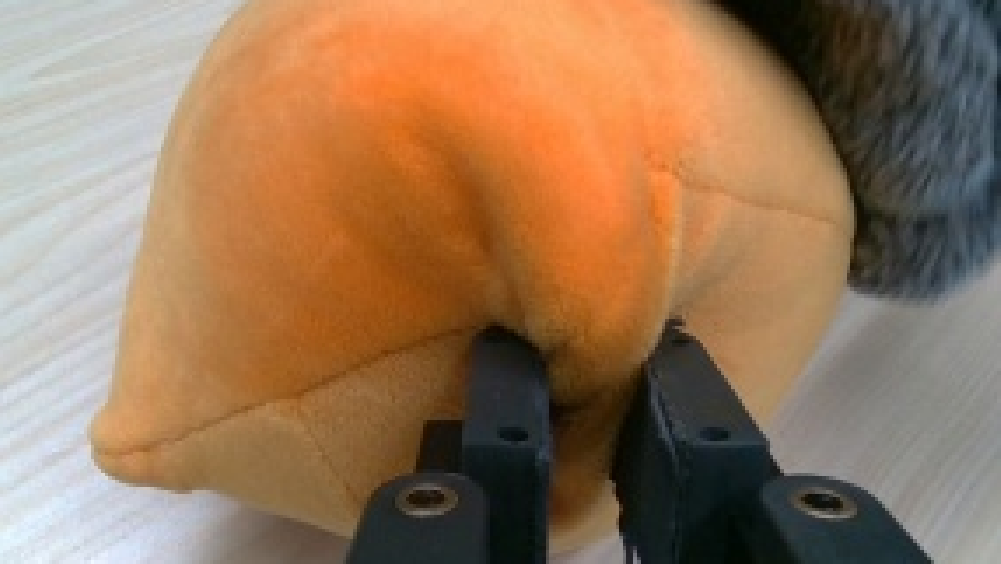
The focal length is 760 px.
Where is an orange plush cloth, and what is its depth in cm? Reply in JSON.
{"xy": [495, 138], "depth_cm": 8.1}
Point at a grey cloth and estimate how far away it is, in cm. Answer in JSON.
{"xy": [953, 29], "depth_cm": 11.8}
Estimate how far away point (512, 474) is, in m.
0.08
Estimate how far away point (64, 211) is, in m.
0.22
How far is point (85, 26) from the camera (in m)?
0.27
